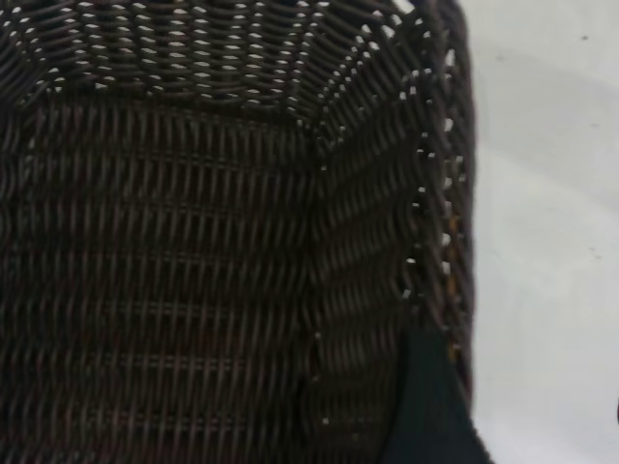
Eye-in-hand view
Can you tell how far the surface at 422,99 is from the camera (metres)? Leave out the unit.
0.227
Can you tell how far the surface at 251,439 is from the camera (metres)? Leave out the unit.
0.252
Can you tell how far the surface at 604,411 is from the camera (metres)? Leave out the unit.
0.117
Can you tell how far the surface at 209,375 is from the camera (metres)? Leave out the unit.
0.256
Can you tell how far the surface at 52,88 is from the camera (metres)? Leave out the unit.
0.281
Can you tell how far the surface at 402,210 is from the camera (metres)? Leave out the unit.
0.222
